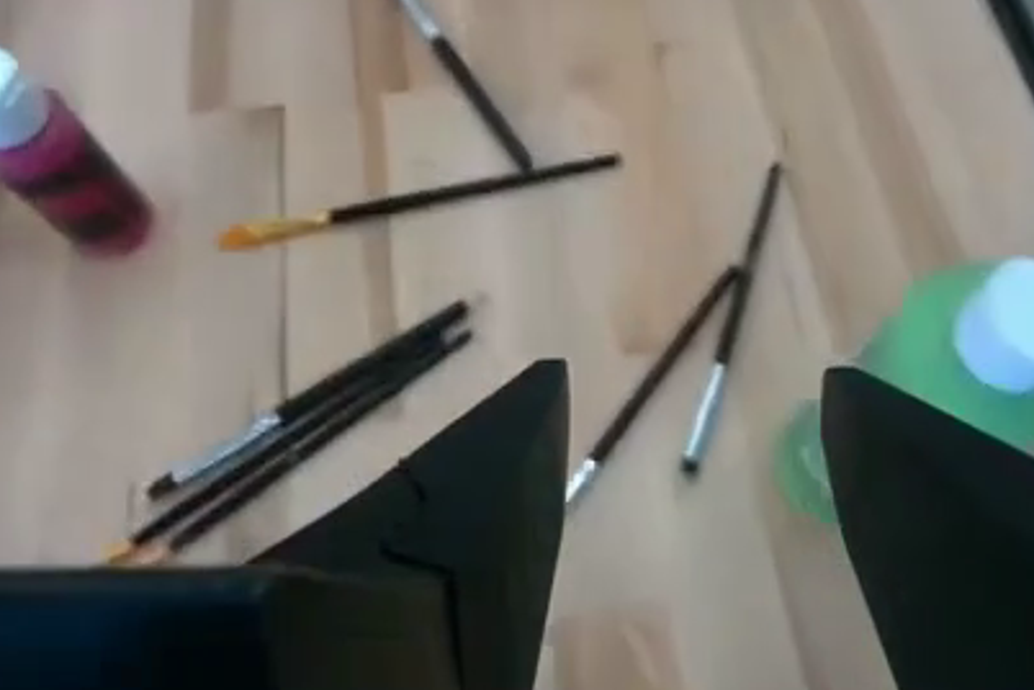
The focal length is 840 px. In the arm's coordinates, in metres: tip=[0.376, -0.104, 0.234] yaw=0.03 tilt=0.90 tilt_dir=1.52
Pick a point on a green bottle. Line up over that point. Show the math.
Green bottle: at (994, 338)
Spot straight below the gripper: (597, 629)
Gap right in the image ≈ 0.079 m
Gap up in the image ≈ 0.040 m
Image right, in the arm's axes = (cos(yaw), sin(yaw)) = (cos(0.03), sin(0.03)) = (1.000, 0.030)
Image up, in the arm's axes = (-sin(yaw), cos(yaw)) = (-0.030, 1.000)
Move = gap right × image right + gap up × image up = 0.079 × (1.000, 0.030) + 0.040 × (-0.030, 1.000) = (0.078, 0.042) m
Target = tip + move = (0.376, -0.104) + (0.078, 0.042) = (0.454, -0.062) m
Length of the move = √(0.078² + 0.042²) = 0.089 m
Lined up to begin with (within 0.02 m)? 0.089 ≥ 0.02, so no
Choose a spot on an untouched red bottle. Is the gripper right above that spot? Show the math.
Untouched red bottle: at (34, 145)
Spot straight below the gripper: (597, 629)
Gap right in the image ≈ -0.197 m
Gap up in the image ≈ 0.136 m
Image right, in the arm's axes = (cos(yaw), sin(yaw)) = (cos(0.03), sin(0.03)) = (1.000, 0.030)
Image up, in the arm's axes = (-sin(yaw), cos(yaw)) = (-0.030, 1.000)
Move = gap right × image right + gap up × image up = -0.197 × (1.000, 0.030) + 0.136 × (-0.030, 1.000) = (-0.201, 0.130) m
Target = tip + move = (0.376, -0.104) + (-0.201, 0.130) = (0.175, 0.026) m
Length of the move = √((-0.201)² + 0.130²) = 0.239 m
Lined up (within 0.02 m)? 0.239 ≥ 0.02, so no
